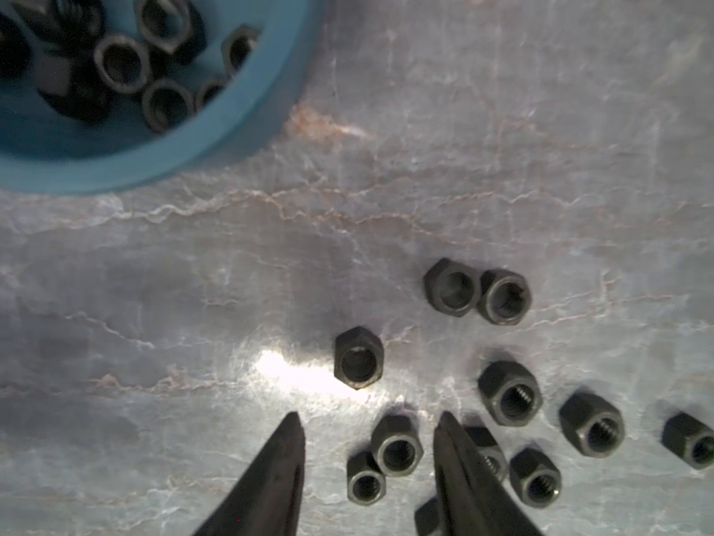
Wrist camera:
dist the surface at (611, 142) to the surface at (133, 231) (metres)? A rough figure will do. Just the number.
0.20
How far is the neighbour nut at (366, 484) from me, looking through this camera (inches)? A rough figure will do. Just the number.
6
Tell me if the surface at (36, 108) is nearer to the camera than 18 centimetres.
yes
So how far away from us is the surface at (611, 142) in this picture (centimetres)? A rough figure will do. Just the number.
13
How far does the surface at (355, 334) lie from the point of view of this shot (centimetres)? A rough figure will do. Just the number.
13
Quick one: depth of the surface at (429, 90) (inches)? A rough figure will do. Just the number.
5
